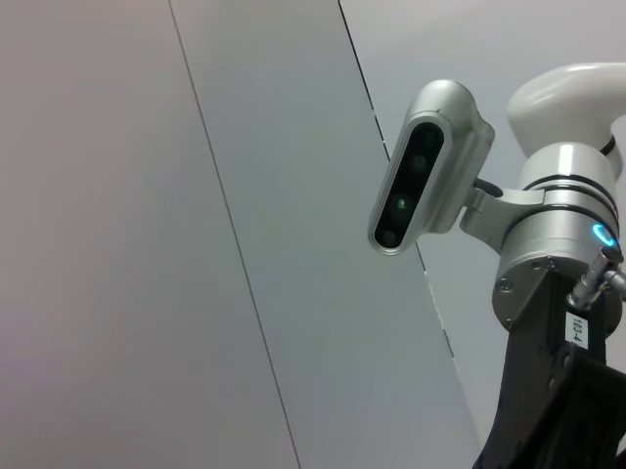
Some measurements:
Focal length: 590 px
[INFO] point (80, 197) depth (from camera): 51.2 cm
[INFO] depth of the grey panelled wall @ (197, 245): 59.2 cm
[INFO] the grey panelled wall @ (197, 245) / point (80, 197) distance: 12.3 cm
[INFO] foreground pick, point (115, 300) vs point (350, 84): Point (115, 300)
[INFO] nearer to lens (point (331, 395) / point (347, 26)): Point (331, 395)
